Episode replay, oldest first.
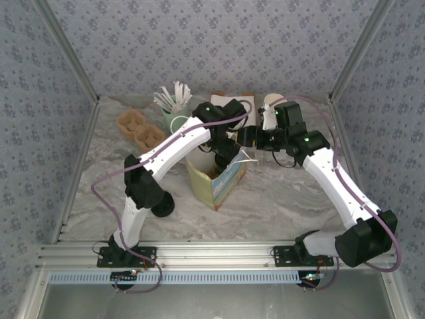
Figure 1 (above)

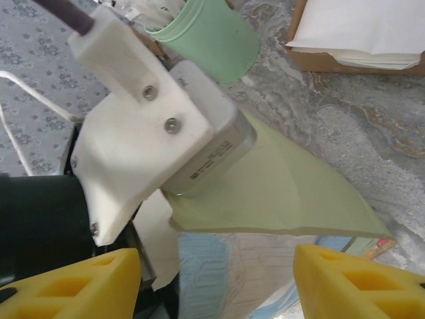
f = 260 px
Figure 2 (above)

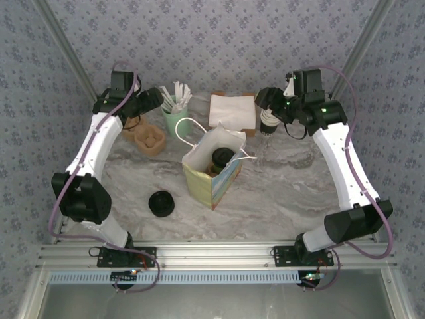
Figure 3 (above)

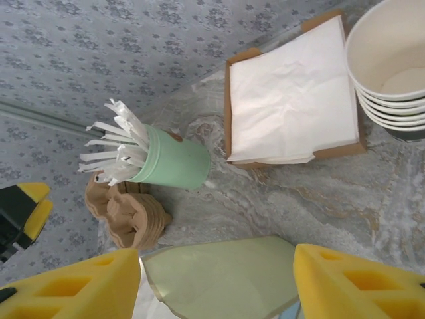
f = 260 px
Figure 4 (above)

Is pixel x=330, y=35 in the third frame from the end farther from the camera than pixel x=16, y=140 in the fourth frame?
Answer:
No.
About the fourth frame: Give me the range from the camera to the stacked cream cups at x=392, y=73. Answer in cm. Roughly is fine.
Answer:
Approx. 28 cm.
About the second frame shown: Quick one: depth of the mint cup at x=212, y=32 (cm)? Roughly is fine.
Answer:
Approx. 36 cm.
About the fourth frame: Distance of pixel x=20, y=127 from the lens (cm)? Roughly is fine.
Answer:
Approx. 73 cm.
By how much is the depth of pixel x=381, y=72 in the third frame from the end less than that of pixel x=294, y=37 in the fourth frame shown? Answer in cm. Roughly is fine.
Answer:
18 cm.
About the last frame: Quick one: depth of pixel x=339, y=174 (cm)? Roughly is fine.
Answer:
Approx. 38 cm.
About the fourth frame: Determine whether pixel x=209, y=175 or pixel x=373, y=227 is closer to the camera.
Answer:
Pixel x=373, y=227.
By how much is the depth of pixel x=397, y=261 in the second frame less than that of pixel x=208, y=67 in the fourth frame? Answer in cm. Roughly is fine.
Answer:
35 cm.
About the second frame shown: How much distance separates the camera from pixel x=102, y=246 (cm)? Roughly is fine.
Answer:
Approx. 11 cm.
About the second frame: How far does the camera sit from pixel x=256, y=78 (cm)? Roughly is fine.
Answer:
Approx. 42 cm.
